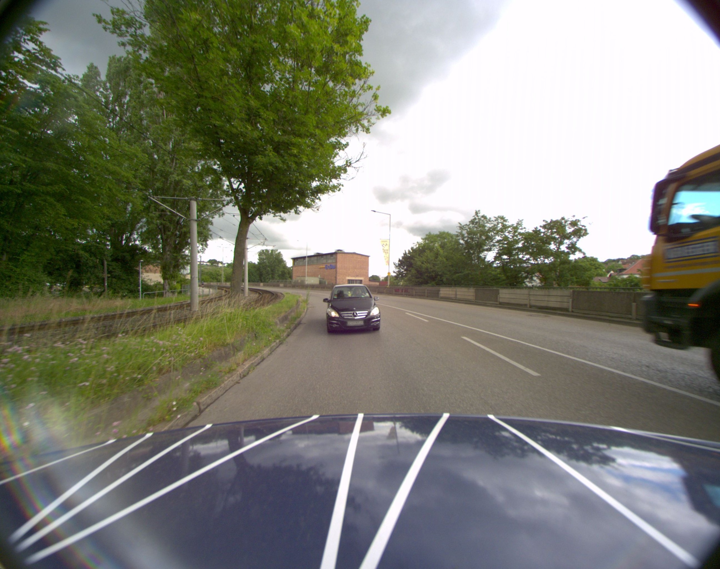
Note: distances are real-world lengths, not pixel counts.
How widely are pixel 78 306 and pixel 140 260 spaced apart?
21562 millimetres

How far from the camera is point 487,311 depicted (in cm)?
1337

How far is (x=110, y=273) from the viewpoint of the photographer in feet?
85.7

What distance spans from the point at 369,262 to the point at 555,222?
166ft

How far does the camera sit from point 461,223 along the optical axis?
2749cm

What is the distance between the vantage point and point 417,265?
35243mm

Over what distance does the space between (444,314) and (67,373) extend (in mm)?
12361

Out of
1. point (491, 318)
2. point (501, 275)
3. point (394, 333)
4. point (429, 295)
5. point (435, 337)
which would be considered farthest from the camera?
point (501, 275)

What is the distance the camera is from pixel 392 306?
1707cm

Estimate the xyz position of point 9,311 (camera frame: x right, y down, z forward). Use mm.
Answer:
(-16278, 1138, 11694)

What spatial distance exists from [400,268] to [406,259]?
1.90 m

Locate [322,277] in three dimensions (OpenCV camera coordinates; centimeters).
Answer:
(-1005, -268, 6617)

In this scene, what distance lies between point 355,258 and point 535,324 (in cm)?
5689

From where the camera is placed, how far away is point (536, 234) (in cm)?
2093

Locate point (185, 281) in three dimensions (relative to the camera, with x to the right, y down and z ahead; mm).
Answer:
(-27367, -903, 39325)

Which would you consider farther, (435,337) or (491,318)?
(491,318)

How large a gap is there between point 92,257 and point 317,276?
4674cm

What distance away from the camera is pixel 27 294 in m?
14.6

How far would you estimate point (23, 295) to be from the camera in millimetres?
14479

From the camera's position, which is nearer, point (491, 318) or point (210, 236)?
point (491, 318)

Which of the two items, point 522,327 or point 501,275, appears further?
point 501,275

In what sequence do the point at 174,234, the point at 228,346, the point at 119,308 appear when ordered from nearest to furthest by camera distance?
the point at 228,346 → the point at 119,308 → the point at 174,234

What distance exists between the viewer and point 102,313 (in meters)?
14.1
